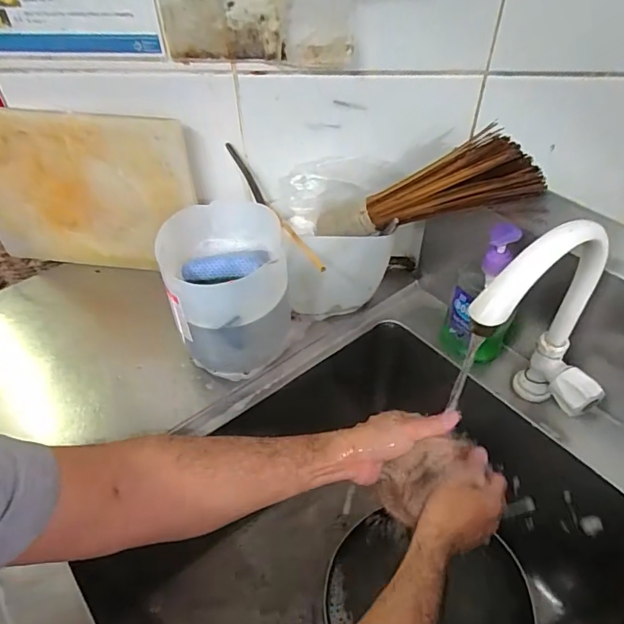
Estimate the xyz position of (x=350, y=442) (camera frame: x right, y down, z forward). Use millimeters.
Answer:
(38, 129, 459)

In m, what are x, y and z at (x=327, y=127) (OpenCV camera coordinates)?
(0.021, -0.242, 0.652)

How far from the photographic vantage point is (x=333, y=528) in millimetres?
799

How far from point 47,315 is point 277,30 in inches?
20.49

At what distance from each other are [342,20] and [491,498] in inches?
21.06

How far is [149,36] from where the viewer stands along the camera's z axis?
0.581 meters

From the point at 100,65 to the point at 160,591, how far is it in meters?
0.740

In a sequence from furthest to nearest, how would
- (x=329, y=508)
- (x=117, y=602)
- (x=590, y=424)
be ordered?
(x=329, y=508) > (x=117, y=602) > (x=590, y=424)

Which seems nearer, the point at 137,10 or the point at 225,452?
the point at 225,452

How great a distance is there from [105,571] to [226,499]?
0.482 m

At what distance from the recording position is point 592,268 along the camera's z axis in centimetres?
45.2

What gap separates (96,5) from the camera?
56.5 cm

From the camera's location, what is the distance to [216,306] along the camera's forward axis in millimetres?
537

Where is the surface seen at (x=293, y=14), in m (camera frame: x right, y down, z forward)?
(-0.020, -0.328, 0.557)

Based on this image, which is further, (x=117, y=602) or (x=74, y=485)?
(x=117, y=602)

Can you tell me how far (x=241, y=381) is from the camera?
0.633 m

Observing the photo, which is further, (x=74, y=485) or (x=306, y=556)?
(x=306, y=556)

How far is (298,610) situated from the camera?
0.704m

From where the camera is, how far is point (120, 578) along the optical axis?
28.14 inches

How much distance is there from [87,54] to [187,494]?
0.530m

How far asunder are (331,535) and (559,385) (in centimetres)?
46.4

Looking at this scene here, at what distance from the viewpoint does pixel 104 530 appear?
34.2 centimetres

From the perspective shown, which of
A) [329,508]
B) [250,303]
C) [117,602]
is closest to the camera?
[250,303]
